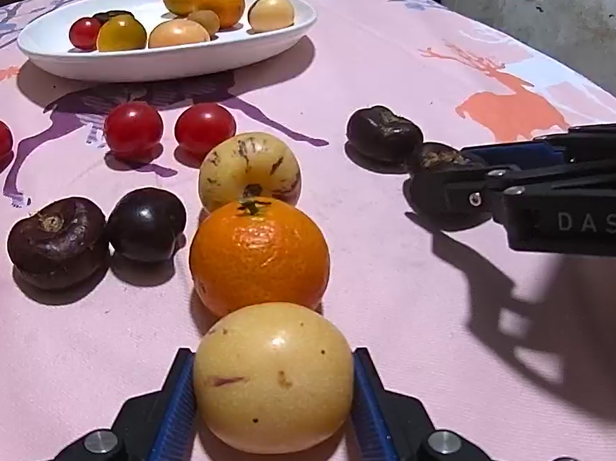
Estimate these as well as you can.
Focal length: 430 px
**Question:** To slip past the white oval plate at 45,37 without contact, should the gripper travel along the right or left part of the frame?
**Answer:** Right.

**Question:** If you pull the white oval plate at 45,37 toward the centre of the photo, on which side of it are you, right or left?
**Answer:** Right.

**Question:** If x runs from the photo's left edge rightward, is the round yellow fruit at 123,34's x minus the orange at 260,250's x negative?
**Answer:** Yes.

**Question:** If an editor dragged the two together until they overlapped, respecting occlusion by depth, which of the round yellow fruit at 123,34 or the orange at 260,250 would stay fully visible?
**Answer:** The orange.

